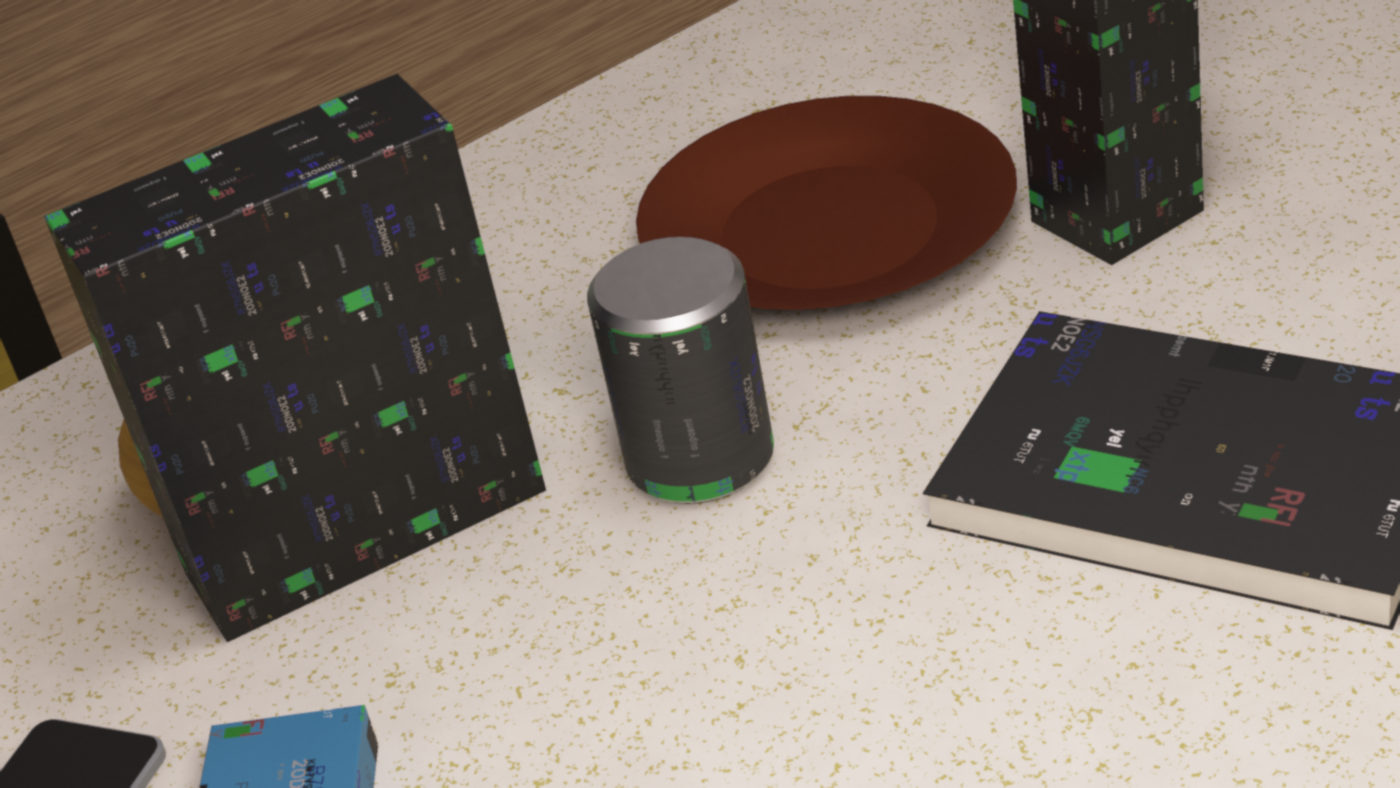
From the lens, the plate at (836, 197) is about 128.6 cm away.
From the lens, the can at (682, 369) is about 104.7 cm away.
The box at (306, 350) appears at a camera distance of 101.8 cm.
The depth of the point at (789, 192) exceeds that of the point at (1391, 420) by 25.9 cm.
Seen from the camera, the point at (102, 204) lies at a depth of 99.1 cm.
Measured point to point, the box at (306, 350) and the plate at (836, 197) are 37.8 cm apart.
